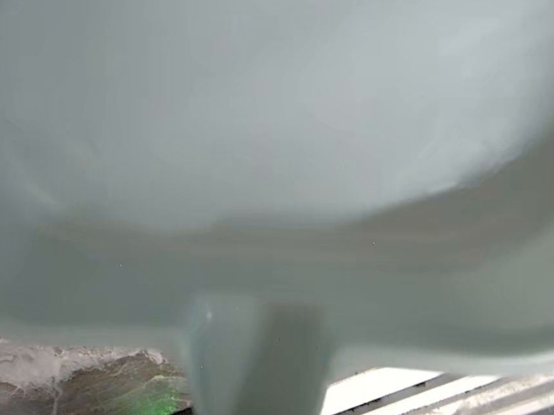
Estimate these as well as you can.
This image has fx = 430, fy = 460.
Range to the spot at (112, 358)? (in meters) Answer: Maybe 0.307 m.
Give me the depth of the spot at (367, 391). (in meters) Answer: Depth: 0.308 m.
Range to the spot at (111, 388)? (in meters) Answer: Roughly 0.312 m.
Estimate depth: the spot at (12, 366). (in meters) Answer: Roughly 0.309 m.
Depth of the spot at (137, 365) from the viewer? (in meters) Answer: Maybe 0.308 m.
